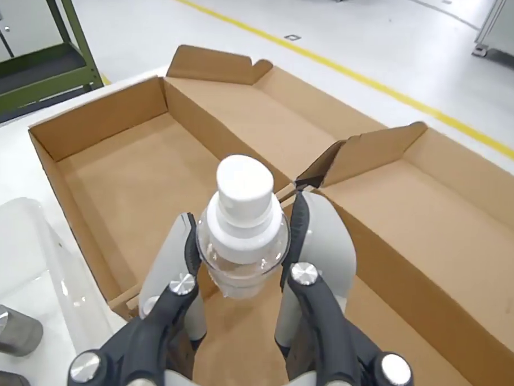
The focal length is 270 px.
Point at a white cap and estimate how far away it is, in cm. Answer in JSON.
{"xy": [245, 209], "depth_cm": 8.4}
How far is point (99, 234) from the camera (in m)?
0.334
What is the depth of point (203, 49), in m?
0.445
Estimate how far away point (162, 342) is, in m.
0.071
